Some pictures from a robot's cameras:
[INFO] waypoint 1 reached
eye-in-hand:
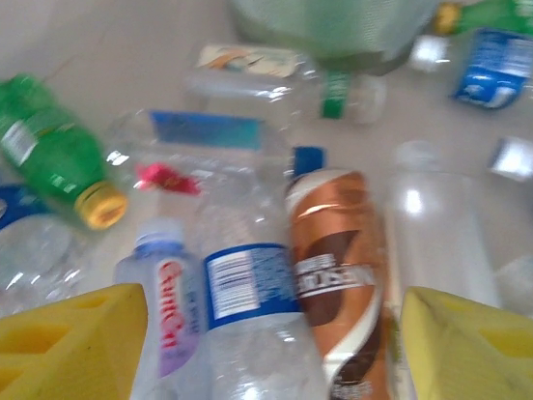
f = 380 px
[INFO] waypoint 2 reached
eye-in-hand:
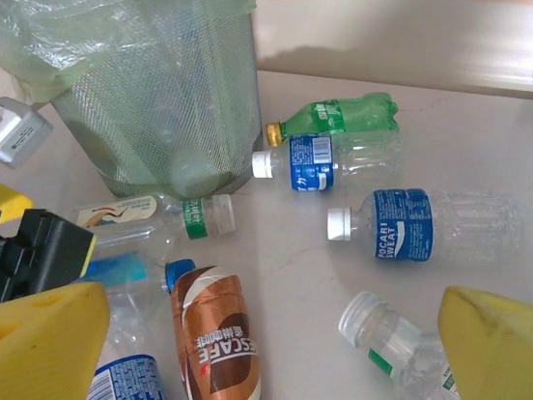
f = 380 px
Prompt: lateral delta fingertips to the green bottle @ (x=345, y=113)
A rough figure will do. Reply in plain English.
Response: The side offset from the fingertips to the green bottle @ (x=345, y=113) works out to 8 centimetres to the right.

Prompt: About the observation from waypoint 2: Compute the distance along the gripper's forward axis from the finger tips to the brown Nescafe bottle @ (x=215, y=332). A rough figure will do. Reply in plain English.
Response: Projected onto the approach axis, the distance from the fingertips to the brown Nescafe bottle @ (x=215, y=332) comes to 12 centimetres.

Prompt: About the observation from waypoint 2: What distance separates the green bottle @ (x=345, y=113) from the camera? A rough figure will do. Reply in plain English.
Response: Measured from the camera, the green bottle @ (x=345, y=113) is 45 centimetres away.

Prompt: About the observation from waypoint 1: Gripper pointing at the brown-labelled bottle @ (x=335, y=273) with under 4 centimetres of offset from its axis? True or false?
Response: False.

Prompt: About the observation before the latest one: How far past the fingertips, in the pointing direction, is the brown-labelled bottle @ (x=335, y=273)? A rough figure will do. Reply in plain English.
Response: In the gripper's forward direction, the gap from the tips to the brown-labelled bottle @ (x=335, y=273) measures 10 centimetres.

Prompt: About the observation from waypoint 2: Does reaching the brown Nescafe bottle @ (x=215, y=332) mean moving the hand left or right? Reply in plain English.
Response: Relative to my fingers, the brown Nescafe bottle @ (x=215, y=332) is on my left.

